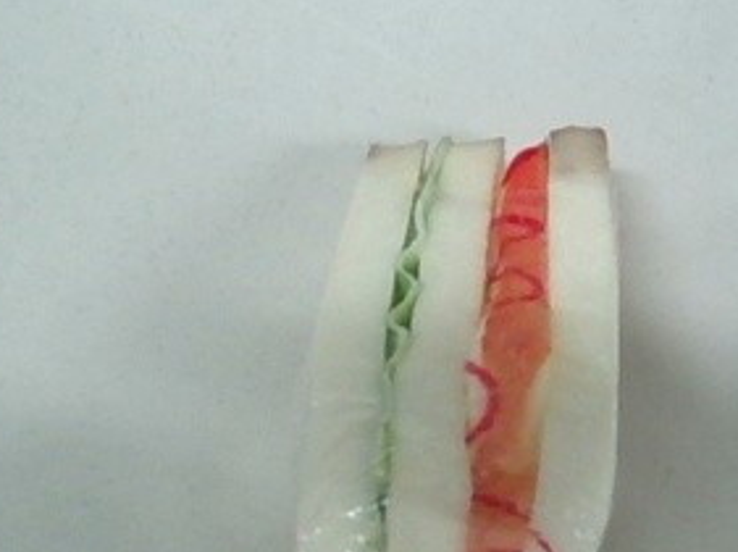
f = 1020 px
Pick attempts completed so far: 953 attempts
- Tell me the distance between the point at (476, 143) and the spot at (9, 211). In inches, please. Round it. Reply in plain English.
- Looks like 4 inches.
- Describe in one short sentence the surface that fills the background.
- The background is a plain, pale grey-white surface.
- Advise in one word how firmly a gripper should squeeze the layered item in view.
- Gently
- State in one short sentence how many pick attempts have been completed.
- So far, 953 pick attempts have been completed.
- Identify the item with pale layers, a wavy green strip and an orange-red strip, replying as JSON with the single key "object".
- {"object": "sandwich"}
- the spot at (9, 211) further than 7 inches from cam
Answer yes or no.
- Yes.
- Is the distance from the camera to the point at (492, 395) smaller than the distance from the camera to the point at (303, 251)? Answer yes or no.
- Yes.
